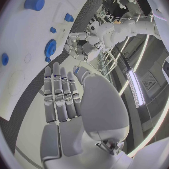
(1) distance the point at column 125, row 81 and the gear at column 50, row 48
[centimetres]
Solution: 266.2cm
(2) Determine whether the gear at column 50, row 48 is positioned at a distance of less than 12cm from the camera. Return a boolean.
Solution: False
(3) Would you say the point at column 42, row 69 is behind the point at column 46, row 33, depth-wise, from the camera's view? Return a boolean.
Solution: True
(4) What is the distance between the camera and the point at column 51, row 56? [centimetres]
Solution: 22.7cm
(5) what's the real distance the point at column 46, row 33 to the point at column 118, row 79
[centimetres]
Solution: 289.8cm
